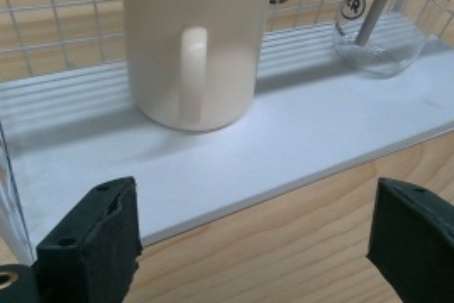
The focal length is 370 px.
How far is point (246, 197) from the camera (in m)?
0.211
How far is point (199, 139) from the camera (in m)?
0.235
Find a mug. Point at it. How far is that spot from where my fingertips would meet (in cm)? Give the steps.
Where the fingertips would meet: pixel (250, 205), depth ≈ 11.4 cm
Mug: pixel (195, 49), depth ≈ 16.5 cm
Ahead = object depth - fingertip depth = 16.5 - 11.4 = 5.1 cm
Right of the fingertips ≈ -2.0 cm
Down from the fingertips ≈ -6.6 cm
Straight-line distance = √(ahead² + right² + down²) = √(5.1² + (-2.0)² + (-6.6)²) = 8.6 cm
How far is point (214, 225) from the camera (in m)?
0.215
